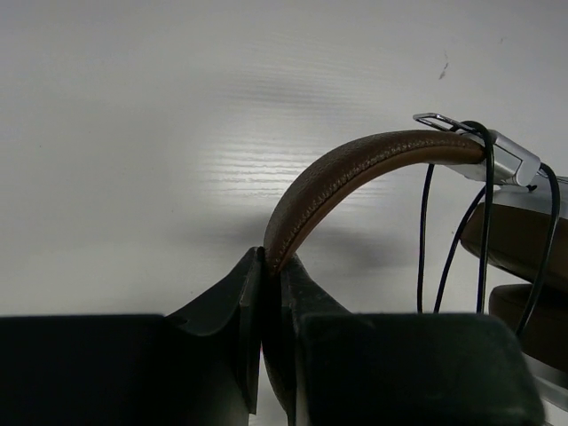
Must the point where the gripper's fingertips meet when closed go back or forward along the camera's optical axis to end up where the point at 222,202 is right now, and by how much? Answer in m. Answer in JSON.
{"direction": "forward", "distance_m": 0.106}

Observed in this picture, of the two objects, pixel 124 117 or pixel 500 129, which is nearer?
pixel 124 117

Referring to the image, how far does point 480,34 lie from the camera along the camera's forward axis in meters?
0.330

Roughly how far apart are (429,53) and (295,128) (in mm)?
151

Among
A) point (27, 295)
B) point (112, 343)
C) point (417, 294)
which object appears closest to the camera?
point (112, 343)

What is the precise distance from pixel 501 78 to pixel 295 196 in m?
0.317

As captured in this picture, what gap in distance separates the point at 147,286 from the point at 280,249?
15.3 centimetres

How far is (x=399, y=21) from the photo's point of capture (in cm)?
30.7

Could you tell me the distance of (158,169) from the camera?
0.245 metres

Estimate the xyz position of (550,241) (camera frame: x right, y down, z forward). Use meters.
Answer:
(0.109, 0.010, 0.141)

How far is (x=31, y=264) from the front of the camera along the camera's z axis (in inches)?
8.70

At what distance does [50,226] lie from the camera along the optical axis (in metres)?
0.225

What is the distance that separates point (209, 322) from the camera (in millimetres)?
72

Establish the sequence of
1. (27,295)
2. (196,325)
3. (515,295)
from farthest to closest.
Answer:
(27,295) → (515,295) → (196,325)

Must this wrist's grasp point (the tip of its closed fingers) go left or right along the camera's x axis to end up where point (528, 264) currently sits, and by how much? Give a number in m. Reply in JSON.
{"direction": "right", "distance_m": 0.116}

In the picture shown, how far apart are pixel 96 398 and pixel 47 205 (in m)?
0.243

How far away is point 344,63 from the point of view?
11.42 inches

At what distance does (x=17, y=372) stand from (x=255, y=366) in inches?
2.92

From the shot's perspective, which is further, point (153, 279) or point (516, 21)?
point (516, 21)

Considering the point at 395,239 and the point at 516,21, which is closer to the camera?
the point at 395,239

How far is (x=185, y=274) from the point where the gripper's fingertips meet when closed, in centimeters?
11.8

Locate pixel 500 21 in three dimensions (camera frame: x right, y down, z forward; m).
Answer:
(0.210, -0.193, 0.337)

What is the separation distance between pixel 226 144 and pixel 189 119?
3.2cm

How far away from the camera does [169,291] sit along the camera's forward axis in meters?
0.241

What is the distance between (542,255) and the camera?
14.7 cm

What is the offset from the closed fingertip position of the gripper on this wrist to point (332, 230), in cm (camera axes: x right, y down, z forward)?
(4.2, -0.6, 12.7)

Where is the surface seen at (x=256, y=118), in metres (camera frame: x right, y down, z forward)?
(-0.023, -0.076, 0.267)
